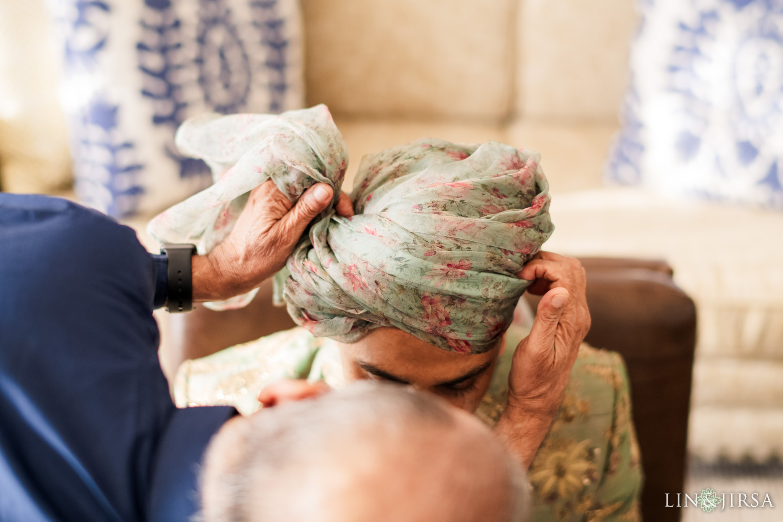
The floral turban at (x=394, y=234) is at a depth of 61.3 cm.
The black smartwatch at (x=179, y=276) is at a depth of 70.7 cm.
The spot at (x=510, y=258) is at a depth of 63.4 cm.
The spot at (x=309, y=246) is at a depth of 67.0 cm.
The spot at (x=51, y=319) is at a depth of 53.9 cm.
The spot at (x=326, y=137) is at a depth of 64.8 cm.
